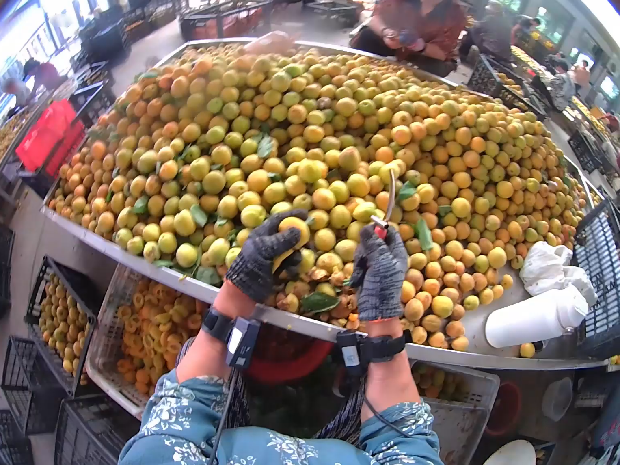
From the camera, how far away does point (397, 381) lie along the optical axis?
28.0cm

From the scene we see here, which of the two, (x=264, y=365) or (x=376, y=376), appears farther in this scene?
(x=264, y=365)

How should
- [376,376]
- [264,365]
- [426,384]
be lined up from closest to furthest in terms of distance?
[376,376] → [426,384] → [264,365]

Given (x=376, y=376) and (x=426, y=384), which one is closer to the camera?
(x=376, y=376)

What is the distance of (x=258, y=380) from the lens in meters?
0.666

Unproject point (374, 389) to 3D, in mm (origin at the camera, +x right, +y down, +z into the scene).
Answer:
(91, 220, 293)

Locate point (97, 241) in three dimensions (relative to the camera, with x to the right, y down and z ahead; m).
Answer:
(-0.492, 0.012, 0.424)

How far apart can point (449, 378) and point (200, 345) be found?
2.438ft

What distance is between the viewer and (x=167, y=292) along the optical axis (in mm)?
610

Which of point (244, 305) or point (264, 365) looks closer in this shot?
point (244, 305)

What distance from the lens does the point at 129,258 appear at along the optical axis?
0.420 meters

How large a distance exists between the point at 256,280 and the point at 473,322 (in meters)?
0.469

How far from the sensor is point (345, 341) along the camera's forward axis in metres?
0.330

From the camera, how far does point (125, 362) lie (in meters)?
0.598

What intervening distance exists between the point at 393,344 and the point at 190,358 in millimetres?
283

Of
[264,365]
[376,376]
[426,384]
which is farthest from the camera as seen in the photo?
[264,365]

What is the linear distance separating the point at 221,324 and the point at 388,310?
0.223 m

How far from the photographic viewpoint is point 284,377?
0.640m

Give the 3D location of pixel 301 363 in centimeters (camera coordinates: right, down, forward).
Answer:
(-2.5, 36.5, 63.3)

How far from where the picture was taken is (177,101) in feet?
1.705

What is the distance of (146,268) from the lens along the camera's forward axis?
41.6 cm

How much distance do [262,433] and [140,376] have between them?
0.550m

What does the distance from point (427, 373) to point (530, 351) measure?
0.309m
